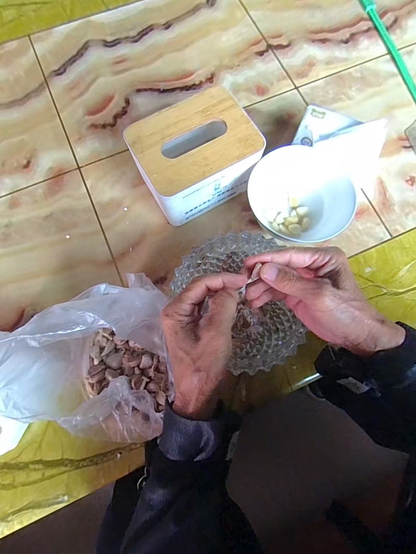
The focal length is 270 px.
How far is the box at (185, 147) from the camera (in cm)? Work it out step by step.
Opposite edges: (143, 181), (255, 125)
Real size ≈ 18.1 cm
Size in the image = √((255 − 143)² + (181 − 125)²) = 125 px
Distance from the camera = focal length × real size / size in the image = 270 × 18.1 / 125 = 39.1 cm
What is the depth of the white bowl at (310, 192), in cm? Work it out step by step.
Opposite edges: (247, 195), (356, 195)
Real size ≈ 15.9 cm
Size in the image = 356 − 247 = 109 px
Distance from the camera = focal length × real size / size in the image = 270 × 15.9 / 109 = 39.4 cm
